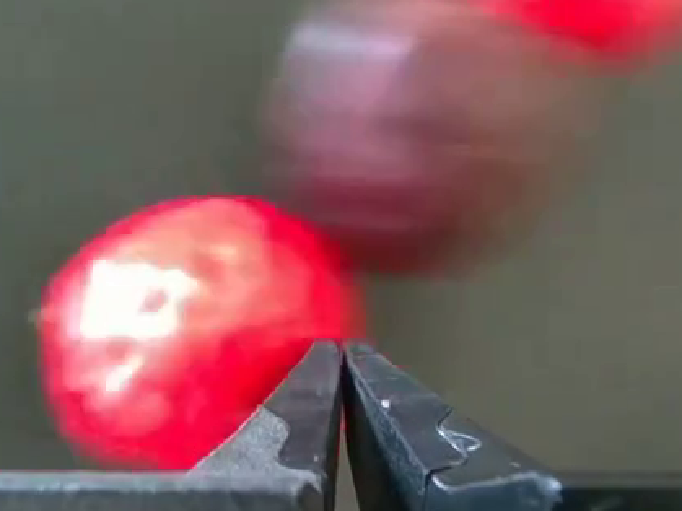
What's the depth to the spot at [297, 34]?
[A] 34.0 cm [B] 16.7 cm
[B]

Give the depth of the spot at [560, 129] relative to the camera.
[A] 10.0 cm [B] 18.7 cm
[B]

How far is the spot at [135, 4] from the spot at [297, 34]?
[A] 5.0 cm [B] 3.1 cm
[A]

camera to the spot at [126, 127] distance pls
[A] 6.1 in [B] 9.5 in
[A]

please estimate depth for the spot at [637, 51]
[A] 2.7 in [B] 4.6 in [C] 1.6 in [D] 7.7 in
[D]

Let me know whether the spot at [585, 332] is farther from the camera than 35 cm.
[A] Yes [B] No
[B]

